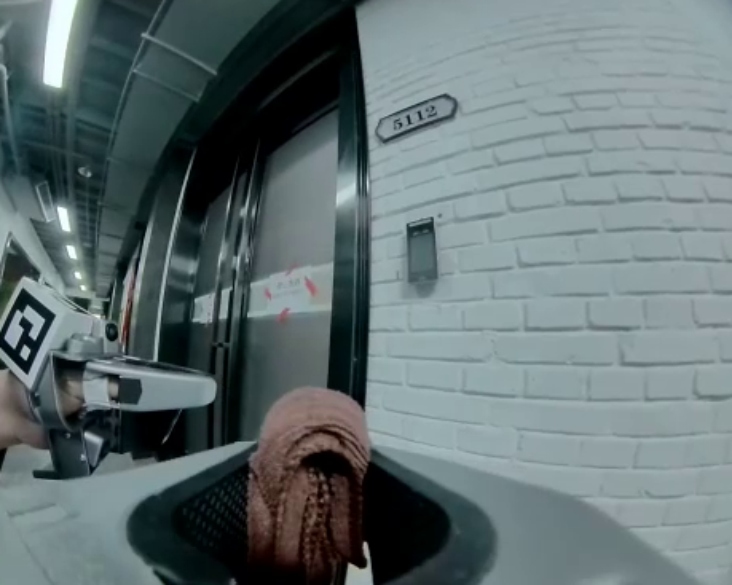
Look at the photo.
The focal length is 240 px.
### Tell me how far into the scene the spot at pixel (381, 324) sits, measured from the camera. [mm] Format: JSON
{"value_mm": 619}

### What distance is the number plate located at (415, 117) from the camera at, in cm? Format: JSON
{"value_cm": 69.9}

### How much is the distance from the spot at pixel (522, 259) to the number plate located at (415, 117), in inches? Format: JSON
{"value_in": 21.3}

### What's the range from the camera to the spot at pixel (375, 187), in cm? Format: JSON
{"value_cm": 73.0}

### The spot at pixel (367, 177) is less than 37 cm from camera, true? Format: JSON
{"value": false}

